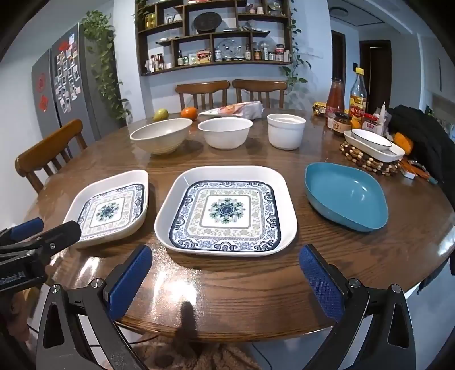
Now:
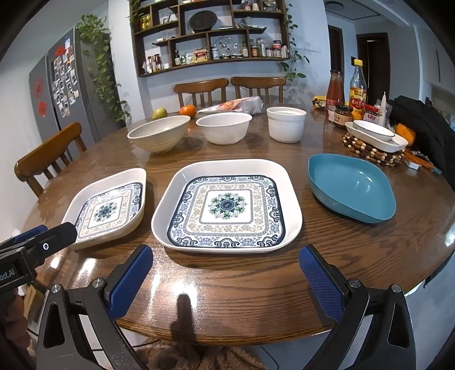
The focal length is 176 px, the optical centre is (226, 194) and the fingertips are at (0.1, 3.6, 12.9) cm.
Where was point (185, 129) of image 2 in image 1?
[186, 132]
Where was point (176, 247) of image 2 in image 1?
[177, 249]
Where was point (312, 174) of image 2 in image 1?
[309, 182]
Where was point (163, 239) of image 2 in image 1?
[166, 240]
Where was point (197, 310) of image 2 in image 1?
[197, 308]
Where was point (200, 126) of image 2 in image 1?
[202, 130]
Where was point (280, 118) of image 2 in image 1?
[280, 126]
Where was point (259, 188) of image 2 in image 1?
[258, 194]
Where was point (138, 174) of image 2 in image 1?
[140, 176]
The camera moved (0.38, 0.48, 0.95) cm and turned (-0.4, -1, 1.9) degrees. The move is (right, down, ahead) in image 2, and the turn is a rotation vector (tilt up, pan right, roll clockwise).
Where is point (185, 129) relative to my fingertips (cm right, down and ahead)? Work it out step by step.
Match in image 1: (186, 132)
Lens distortion: small
Without the rotation = (186, 132) rotated by (0.4, 1, -1.9) degrees = (187, 132)
Shift in y = 132 − 129 = 3 px, too small to triangulate
Estimated depth ≈ 32.3 cm
Right of the camera ≈ -8.0 cm
Down from the camera ≈ -12.8 cm
From the fingertips = (right, down, depth) − fingertips = (-8.0, -12.8, 32.3) − (0.1, 3.6, 12.9) = (-8.1, -16.4, 19.4) cm
Would the fingertips close on that exact spot? no
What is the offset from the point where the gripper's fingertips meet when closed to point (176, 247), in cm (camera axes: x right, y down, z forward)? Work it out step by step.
Match in image 1: (177, 249)
Lens distortion: small
Without the rotation = (177, 249) rotated by (0.4, 1, -1.9) degrees = (182, 249)
Shift in x = 182 − 176 = 6 px, too small to triangulate
Estimated depth ≈ 13.6 cm
Right of the camera ≈ -4.1 cm
Down from the camera ≈ 4.4 cm
From the fingertips = (right, down, depth) − fingertips = (-4.1, 4.4, 13.6) − (0.1, 3.6, 12.9) = (-4.2, 0.8, 0.7) cm
Would the fingertips close on that exact spot? maybe
